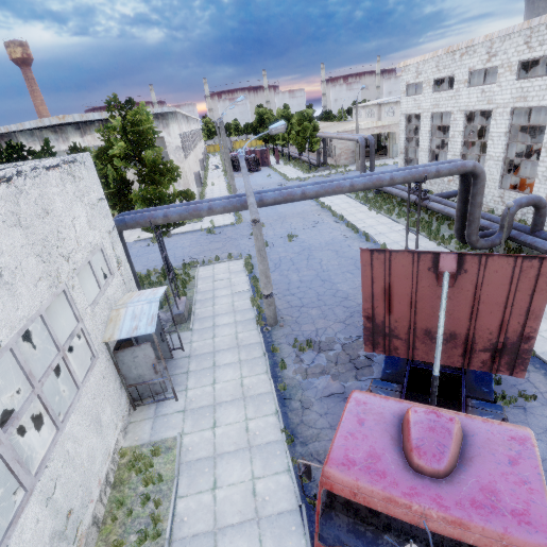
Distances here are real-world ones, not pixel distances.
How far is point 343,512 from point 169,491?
508cm

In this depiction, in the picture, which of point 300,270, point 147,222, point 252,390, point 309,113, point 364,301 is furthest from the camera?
point 309,113

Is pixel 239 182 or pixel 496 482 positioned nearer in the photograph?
pixel 496 482

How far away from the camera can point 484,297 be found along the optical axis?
19.7ft

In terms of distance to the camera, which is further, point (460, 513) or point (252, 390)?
point (252, 390)

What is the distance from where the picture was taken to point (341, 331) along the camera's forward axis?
14045 mm

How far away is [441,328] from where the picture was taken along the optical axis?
6166 mm

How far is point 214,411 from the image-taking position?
10975 millimetres

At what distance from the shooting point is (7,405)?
12.5 m

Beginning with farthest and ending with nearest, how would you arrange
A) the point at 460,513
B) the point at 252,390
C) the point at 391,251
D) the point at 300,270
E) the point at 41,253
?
the point at 300,270, the point at 252,390, the point at 41,253, the point at 391,251, the point at 460,513

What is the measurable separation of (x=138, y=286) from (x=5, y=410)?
22.6ft

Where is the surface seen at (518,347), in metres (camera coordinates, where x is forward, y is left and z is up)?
(6.19, -4.56, -1.39)

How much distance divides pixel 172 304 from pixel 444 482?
16069 millimetres

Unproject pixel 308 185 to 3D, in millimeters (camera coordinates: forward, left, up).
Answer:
(15896, -1637, 4051)

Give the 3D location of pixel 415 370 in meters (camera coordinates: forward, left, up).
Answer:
(9.29, -3.97, -2.70)

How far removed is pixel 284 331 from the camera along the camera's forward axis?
14.6 meters

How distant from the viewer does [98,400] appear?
9287 millimetres

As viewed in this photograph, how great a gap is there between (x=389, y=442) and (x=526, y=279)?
11.5 ft

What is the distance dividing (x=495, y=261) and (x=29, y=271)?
9.22 metres

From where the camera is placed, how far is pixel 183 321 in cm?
1632

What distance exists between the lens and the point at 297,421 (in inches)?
400

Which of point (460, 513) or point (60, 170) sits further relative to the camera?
point (60, 170)

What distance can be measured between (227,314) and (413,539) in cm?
1235
